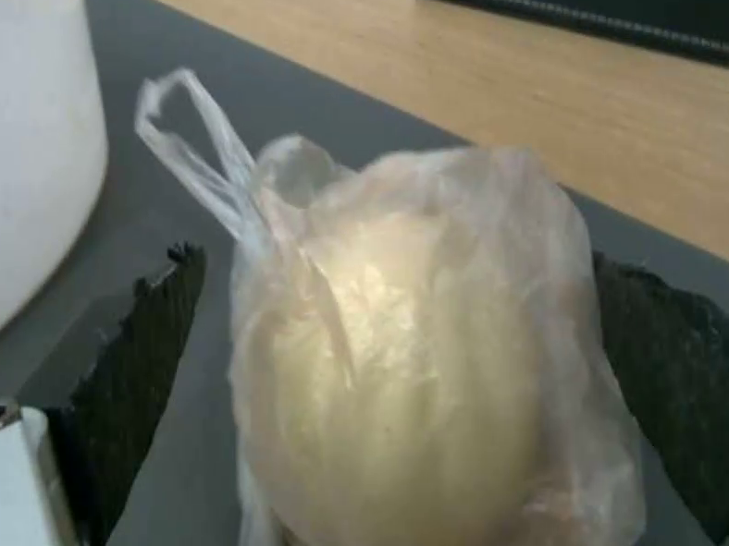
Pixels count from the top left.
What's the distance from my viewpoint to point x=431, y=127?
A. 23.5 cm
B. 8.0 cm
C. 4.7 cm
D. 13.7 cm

A

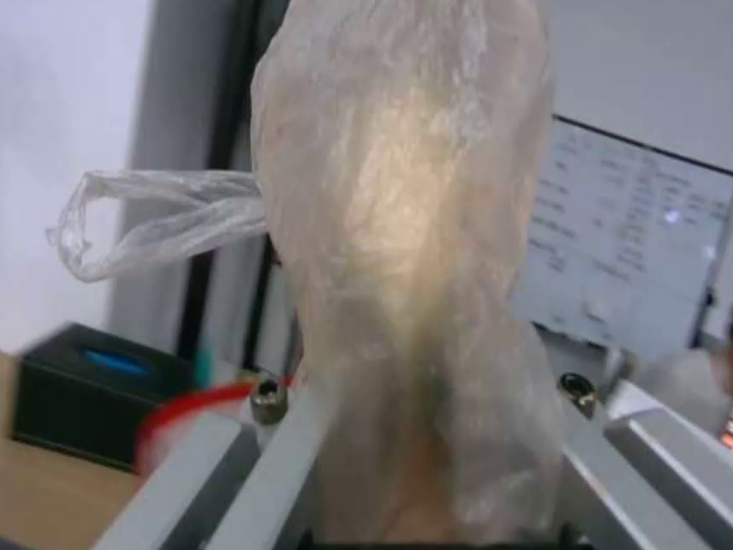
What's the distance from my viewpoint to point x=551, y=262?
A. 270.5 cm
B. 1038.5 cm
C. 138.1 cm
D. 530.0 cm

A

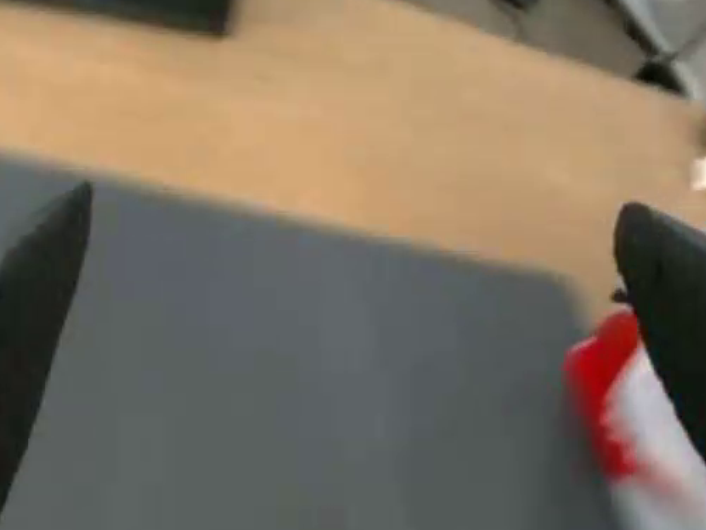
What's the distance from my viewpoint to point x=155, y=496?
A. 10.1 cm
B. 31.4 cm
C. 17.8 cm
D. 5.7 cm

B

